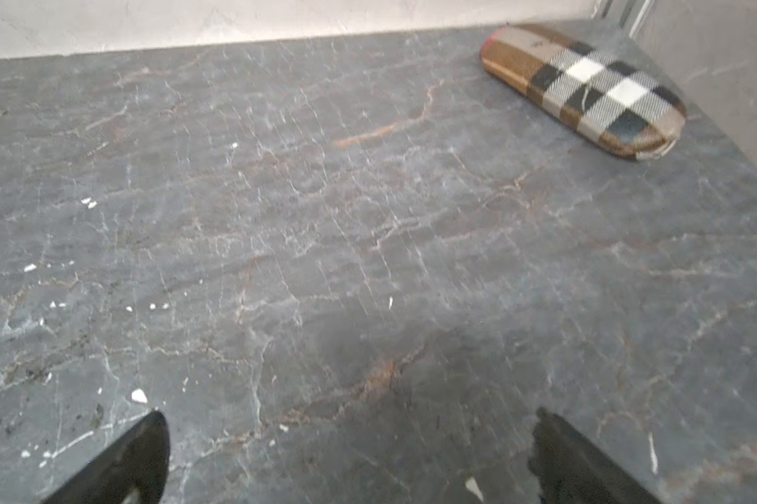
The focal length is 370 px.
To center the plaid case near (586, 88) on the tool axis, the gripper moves 16.0 cm right and 4.8 cm up.
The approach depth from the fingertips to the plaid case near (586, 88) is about 21.2 cm.
